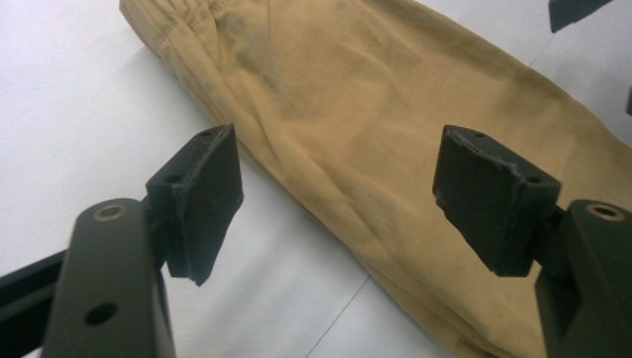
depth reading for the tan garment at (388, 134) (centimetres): 16.9
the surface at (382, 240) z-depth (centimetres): 13.7
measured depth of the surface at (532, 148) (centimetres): 18.9
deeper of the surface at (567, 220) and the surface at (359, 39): surface at (359, 39)
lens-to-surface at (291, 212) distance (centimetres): 16.3
